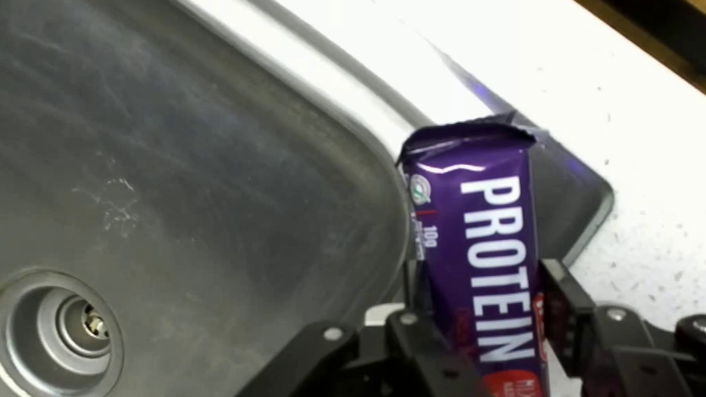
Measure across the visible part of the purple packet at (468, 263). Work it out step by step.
Real size ≈ 3.2 cm
Edge pixels: (427, 266), (536, 260)
Apparent size = √((536 - 427)² + (266 - 260)²) = 109 px
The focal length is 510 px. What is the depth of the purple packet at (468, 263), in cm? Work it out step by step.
Distance from the camera = focal length × real size / apparent size = 510 × 3.2 / 109 = 15.0 cm
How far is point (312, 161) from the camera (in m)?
0.331
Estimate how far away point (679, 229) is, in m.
0.190
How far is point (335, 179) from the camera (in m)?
0.331
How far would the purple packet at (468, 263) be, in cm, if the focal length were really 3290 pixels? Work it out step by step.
Distance from the camera = focal length × real size / apparent size = 3290 × 3.2 / 109 = 96.6 cm
